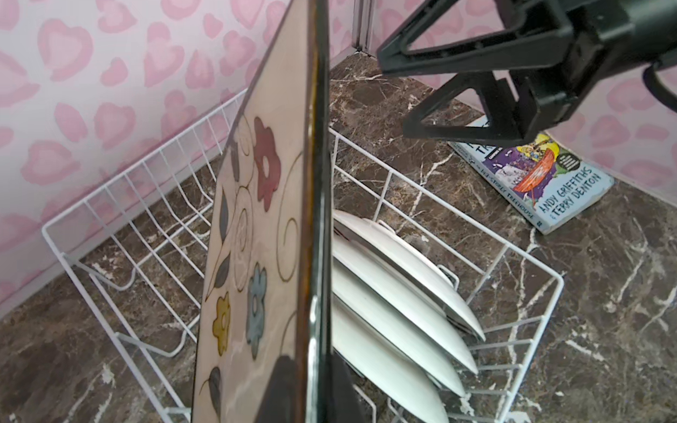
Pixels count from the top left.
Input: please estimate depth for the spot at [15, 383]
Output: Roughly 0.404 metres.
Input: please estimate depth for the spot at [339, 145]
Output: Roughly 0.627 metres.
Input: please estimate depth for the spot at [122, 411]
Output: Roughly 0.399 metres.
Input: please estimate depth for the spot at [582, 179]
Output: Roughly 0.570 metres.
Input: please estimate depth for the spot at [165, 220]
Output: Roughly 0.529 metres.
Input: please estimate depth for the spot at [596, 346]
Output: Roughly 0.472 metres.
